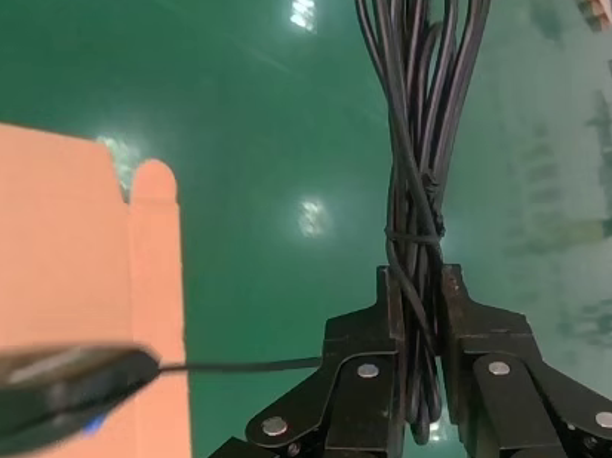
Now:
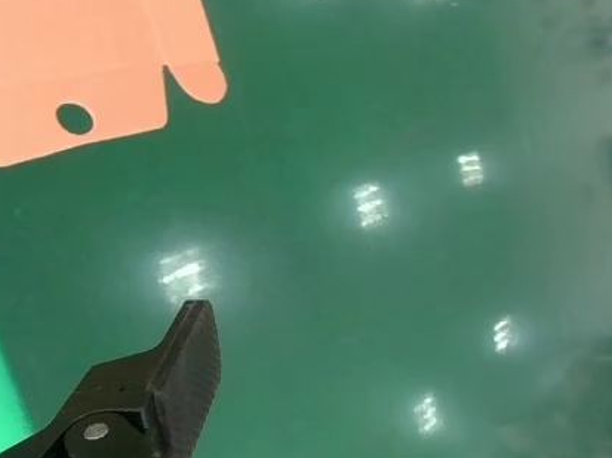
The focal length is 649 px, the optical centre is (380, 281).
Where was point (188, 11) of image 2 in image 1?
[175, 423]
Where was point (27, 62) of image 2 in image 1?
out of view
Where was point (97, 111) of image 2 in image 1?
out of view
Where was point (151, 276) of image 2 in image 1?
out of view
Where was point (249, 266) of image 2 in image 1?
out of view
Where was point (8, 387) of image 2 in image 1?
out of view
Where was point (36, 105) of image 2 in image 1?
out of view
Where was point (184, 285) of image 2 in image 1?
out of view
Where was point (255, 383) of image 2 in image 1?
out of view
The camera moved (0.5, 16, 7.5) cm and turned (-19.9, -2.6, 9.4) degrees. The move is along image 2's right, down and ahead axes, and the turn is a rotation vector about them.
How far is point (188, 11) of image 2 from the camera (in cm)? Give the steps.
Same point in image 1: (175, 423)
Lens distortion: small
Corrected for the turn = (175, 423) rotated by (19.9, 2.6, -9.4) degrees = (218, 224)
Shift in y = 224 − 11 = 213 px
Pixels from centre = 224 − 281 = -57 px
Depth = (focal length × move down − pixels from centre × move ahead) / shift = (649 × 16 − (-57) × 7.5) / 213 = (10384 − (-427.5)) / 213 = 10811.5 / 213 = 50.8 cm
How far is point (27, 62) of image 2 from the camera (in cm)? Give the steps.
Same point in image 1: out of view, so can't triangulate
Depth by eye ≈ 40.6 cm
